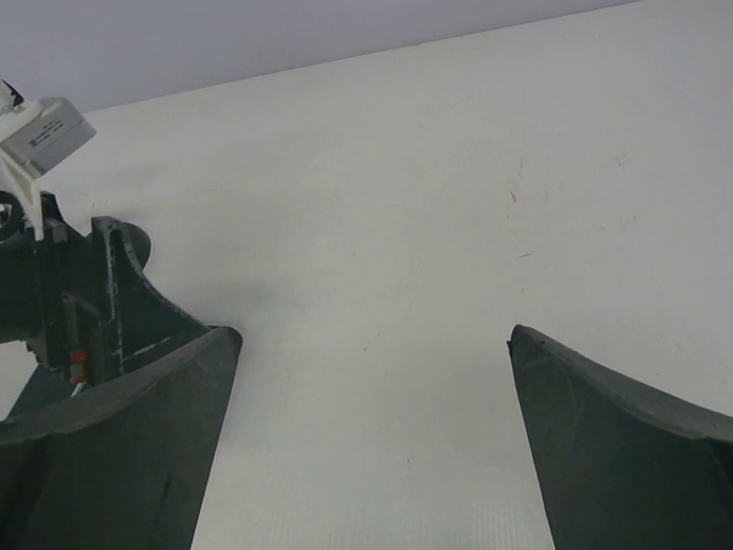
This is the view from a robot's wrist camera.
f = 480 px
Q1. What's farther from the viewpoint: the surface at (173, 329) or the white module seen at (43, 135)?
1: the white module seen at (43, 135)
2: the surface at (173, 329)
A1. 2

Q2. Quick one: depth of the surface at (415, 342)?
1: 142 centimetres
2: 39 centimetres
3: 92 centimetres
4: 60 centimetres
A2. 2

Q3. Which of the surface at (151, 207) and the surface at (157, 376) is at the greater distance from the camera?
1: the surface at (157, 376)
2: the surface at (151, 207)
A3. 2

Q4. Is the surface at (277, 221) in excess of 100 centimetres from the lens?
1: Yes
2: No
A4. 2

